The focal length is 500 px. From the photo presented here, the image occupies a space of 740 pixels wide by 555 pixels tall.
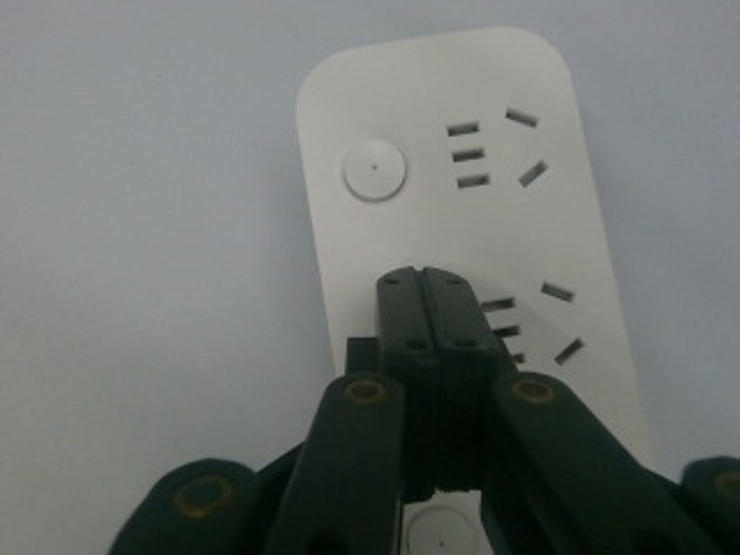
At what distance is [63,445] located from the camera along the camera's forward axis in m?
0.142

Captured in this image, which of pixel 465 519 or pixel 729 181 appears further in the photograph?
pixel 729 181

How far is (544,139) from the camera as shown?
11.7 centimetres

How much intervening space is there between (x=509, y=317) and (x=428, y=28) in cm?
9.6

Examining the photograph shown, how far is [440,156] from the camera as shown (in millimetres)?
116

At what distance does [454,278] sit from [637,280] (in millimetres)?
78

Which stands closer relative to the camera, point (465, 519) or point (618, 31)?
point (465, 519)

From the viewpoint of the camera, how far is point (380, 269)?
0.374 ft

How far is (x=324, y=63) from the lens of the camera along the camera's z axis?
0.118 m

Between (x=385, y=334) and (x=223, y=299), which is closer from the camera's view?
(x=385, y=334)

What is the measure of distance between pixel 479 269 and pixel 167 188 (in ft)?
0.311

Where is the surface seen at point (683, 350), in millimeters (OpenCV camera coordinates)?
(91, 21, 146)

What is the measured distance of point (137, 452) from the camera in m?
0.142

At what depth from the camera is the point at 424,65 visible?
11.8cm

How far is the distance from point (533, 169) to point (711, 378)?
0.285 feet

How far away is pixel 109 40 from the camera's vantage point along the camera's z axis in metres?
0.152

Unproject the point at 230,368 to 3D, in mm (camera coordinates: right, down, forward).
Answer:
(-40, 26, 144)

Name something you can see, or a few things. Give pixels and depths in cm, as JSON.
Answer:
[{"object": "round button", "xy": [373, 172], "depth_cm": 11.5}, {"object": "white power strip", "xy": [431, 139], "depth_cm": 11.7}]
